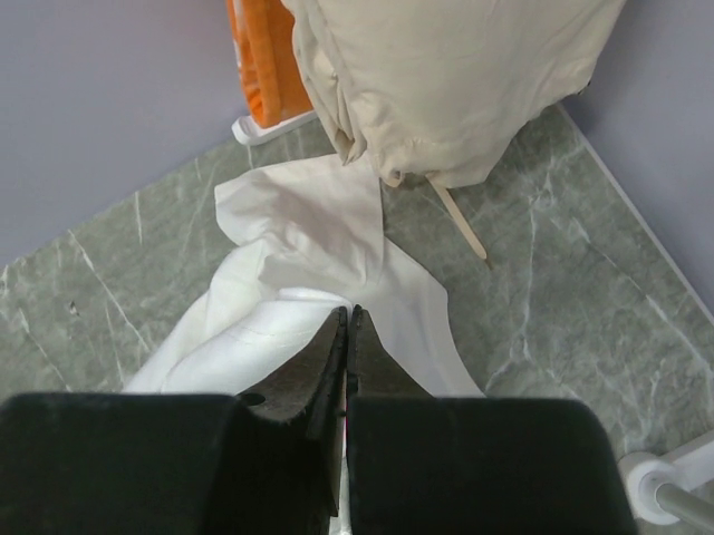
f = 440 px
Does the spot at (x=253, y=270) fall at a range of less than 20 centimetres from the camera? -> no
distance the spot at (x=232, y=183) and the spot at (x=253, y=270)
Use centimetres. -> Best guess: 15.1 centimetres.
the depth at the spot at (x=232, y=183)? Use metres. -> Close to 0.511 metres.
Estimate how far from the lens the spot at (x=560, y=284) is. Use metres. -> I'd estimate 0.468 metres.
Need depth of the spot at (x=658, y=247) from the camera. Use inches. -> Its depth is about 18.4 inches.
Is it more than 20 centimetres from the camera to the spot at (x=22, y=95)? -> yes
